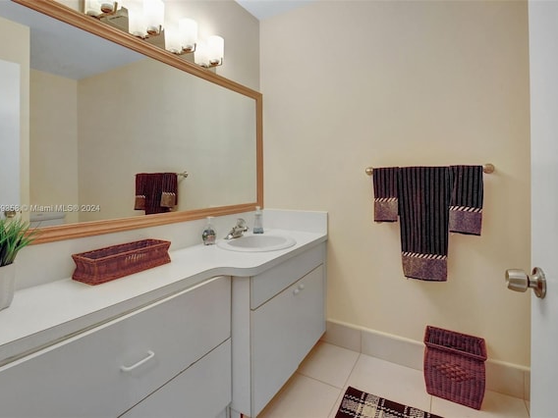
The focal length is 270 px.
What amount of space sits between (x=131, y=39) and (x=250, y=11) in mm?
1008

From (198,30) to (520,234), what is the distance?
1959 millimetres

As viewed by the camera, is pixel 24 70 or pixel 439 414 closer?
pixel 24 70

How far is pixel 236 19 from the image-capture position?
5.79 feet

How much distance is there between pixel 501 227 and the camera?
129 centimetres

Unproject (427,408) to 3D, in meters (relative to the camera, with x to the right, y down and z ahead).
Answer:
(0.72, 0.96, 1.27)

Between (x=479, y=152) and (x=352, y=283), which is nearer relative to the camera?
(x=479, y=152)

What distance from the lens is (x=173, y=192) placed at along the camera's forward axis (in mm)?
1401

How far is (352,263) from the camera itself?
1.68 metres

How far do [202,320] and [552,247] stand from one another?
98 centimetres

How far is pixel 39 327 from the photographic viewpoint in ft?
2.09

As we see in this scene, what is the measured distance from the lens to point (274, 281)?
1224mm

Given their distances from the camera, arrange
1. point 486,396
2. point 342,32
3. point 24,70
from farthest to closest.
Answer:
point 342,32
point 486,396
point 24,70

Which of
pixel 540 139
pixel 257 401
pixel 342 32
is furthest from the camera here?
pixel 342 32

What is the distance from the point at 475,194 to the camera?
4.12 ft

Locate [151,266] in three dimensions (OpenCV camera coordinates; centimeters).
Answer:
(-50, 23, 108)

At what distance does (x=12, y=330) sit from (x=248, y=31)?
1968 mm

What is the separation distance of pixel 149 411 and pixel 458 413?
1.35 m

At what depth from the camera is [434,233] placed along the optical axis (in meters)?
1.36

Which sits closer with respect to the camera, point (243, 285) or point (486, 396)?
point (243, 285)

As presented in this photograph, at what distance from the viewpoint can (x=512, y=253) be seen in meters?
1.27

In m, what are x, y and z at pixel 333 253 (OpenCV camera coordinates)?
(0.36, 0.29, 1.75)

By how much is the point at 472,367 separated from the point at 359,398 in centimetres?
56
